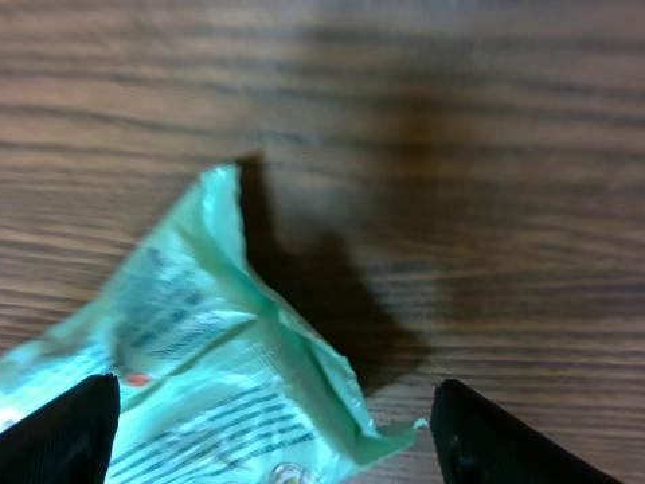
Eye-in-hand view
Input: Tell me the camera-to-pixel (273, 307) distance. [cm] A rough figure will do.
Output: 10 centimetres or so.
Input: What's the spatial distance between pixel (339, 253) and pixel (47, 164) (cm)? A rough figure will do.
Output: That's roughly 8 centimetres.
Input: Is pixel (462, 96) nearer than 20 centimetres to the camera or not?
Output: Yes.
